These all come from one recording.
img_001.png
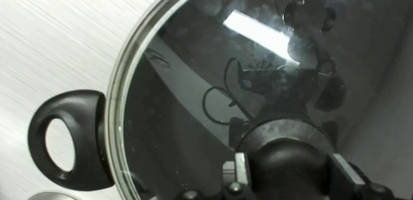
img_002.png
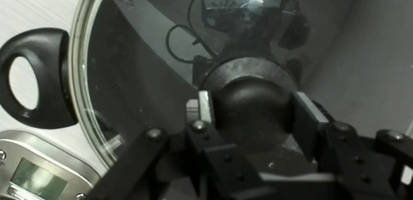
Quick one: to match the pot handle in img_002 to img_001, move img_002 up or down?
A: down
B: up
A
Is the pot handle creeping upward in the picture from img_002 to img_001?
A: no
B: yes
A
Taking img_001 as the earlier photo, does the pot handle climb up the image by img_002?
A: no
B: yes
B
